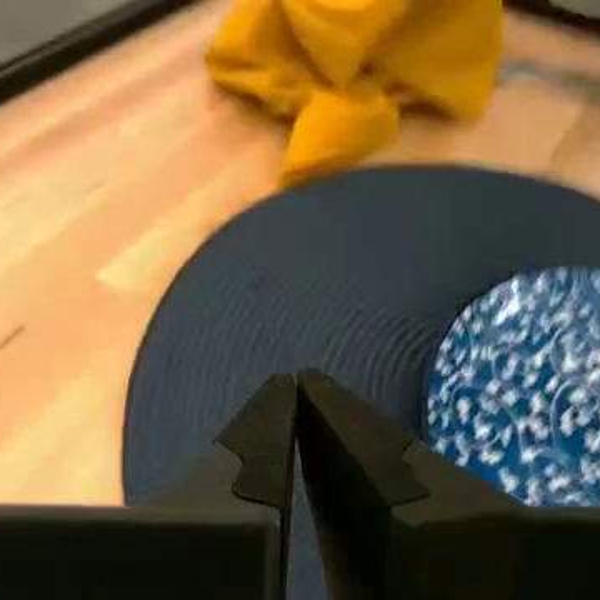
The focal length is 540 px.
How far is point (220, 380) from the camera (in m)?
0.270
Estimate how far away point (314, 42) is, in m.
0.360
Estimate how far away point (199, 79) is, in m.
0.449
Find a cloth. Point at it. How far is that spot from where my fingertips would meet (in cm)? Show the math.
Where the fingertips would meet: at (296, 399), depth: about 11.0 cm
Cloth: at (339, 60), depth: about 36.0 cm
Ahead = object depth - fingertip depth = 36.0 - 11.0 = 25.0 cm
Right of the fingertips: about 5.2 cm
Down from the fingertips: about -18.3 cm
Distance = sqrt(ahead^2 + right^2 + down^2) = sqrt(25.0^2 + 5.2^2 + (-18.3)^2) = 31.4 cm
